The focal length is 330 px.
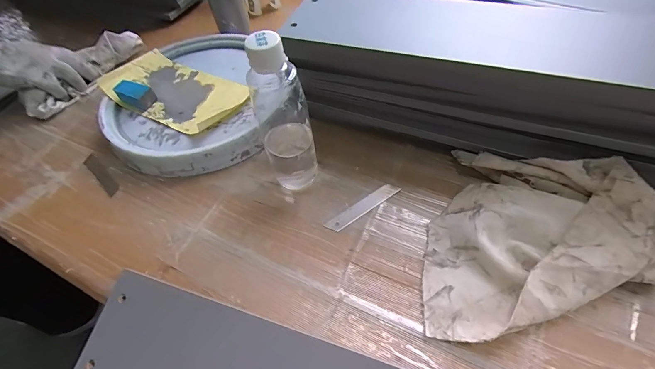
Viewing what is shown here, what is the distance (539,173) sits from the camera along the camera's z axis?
36.3cm

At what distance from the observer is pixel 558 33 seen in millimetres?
467

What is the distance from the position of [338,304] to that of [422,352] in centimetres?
8.9

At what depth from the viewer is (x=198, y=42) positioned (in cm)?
59.0

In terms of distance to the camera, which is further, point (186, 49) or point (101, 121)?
point (186, 49)

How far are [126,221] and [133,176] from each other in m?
0.065

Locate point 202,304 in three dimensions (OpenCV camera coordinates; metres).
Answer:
(-0.142, 0.137, 0.373)

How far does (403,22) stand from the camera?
1.612 ft

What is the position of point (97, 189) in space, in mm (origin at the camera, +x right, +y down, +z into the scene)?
(-308, 7, 439)

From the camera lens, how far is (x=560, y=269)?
0.305 metres

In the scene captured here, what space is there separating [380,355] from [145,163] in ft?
1.203

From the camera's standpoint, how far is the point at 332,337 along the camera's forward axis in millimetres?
315

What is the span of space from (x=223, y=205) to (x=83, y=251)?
0.572ft

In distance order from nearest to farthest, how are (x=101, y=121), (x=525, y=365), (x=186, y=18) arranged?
(x=525, y=365)
(x=101, y=121)
(x=186, y=18)

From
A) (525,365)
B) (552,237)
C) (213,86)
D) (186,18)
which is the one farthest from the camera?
(186,18)

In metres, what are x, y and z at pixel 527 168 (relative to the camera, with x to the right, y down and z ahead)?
(0.223, -0.017, 0.365)

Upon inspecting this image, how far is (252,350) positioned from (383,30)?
1.509 feet

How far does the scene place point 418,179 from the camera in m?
0.427

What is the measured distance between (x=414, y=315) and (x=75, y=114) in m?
0.639

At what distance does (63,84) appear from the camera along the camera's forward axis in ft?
1.766

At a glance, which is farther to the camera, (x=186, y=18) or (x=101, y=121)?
(x=186, y=18)

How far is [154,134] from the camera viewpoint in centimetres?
46.5

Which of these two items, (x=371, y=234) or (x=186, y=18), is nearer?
(x=371, y=234)
